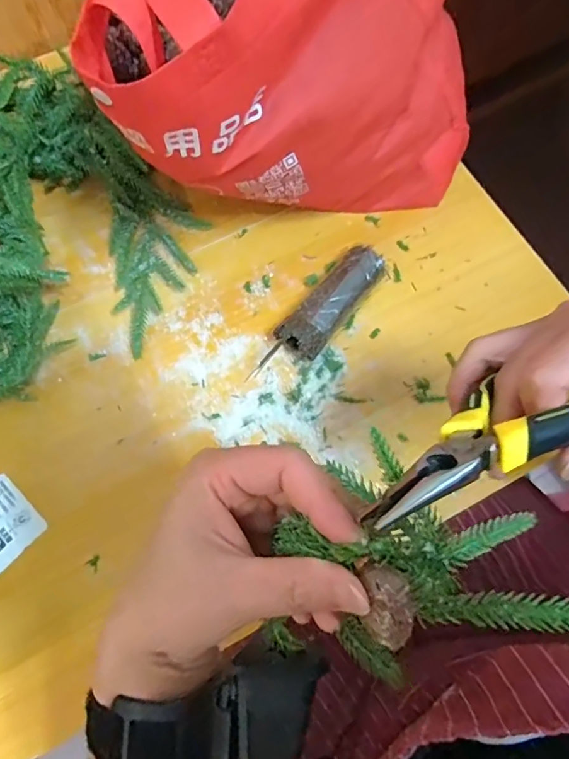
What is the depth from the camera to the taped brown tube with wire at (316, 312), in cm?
40.5
